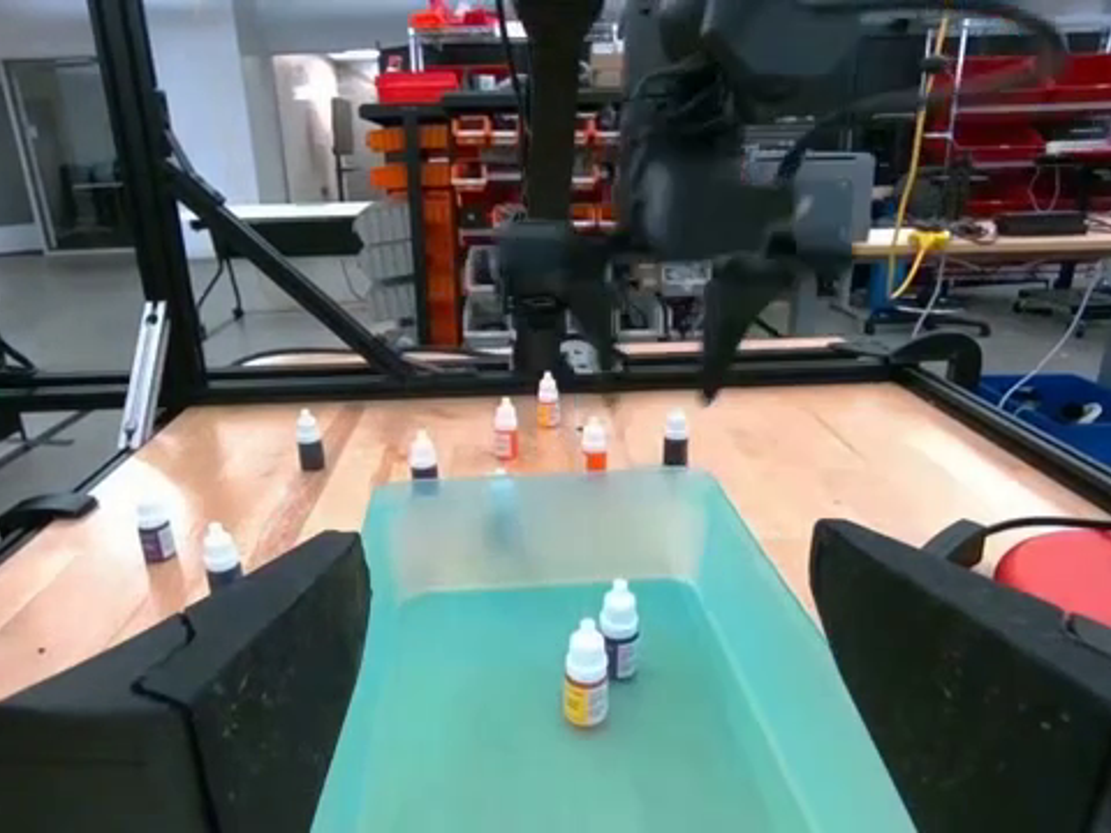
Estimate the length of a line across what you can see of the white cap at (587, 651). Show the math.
Physical size ≈ 2.6 cm
Endpoints: (587, 618), (587, 681)
Size in pixels = 681 − 618 = 63 px
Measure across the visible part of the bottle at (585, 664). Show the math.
Physical size ≈ 4.8 cm
Endpoints: (585, 618), (585, 727)
Size in pixels = 727 − 618 = 109 px
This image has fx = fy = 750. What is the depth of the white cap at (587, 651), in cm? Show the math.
Distance from the camera = focal length × physical size / size in pixels = 750 × 2.6 / 63 = 31.0 cm
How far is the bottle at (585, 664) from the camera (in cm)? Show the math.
Distance from the camera = focal length × physical size / size in pixels = 750 × 4.8 / 109 = 33.0 cm
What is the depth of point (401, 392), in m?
0.745
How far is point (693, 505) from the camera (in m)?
0.405
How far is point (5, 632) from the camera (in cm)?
40.1
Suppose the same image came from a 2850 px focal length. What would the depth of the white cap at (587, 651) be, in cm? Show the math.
Distance from the camera = focal length × physical size / size in pixels = 2850 × 2.6 / 63 = 117.6 cm
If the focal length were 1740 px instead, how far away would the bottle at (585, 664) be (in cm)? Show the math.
Distance from the camera = focal length × physical size / size in pixels = 1740 × 4.8 / 109 = 76.6 cm
